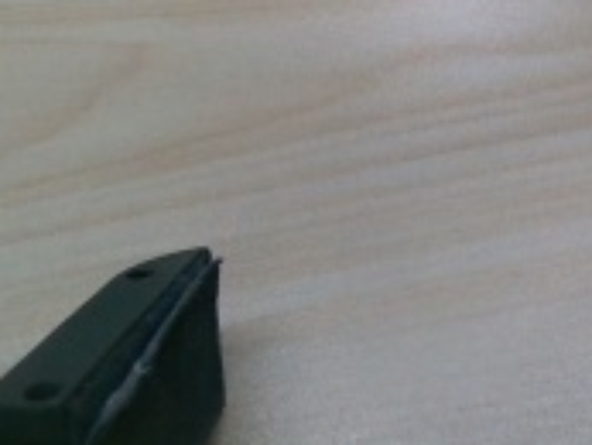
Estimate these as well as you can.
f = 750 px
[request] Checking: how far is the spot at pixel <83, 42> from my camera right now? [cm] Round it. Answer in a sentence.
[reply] The spot at pixel <83, 42> lies at roughly 14 cm from the camera.
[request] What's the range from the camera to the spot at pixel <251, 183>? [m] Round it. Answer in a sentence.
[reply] From the viewpoint of this photo, the spot at pixel <251, 183> is 0.12 m away.
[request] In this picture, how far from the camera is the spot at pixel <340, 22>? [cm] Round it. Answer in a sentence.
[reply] Seen from the camera, the spot at pixel <340, 22> lies at a depth of 14 cm.
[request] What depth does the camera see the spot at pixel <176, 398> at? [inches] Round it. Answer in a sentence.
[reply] The spot at pixel <176, 398> lies at roughly 3 in from the camera.
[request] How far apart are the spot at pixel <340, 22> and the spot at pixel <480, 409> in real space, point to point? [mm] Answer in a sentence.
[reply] Taking depth into account, the spot at pixel <340, 22> and the spot at pixel <480, 409> are 78 mm apart.
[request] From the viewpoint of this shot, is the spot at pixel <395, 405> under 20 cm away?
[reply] Yes
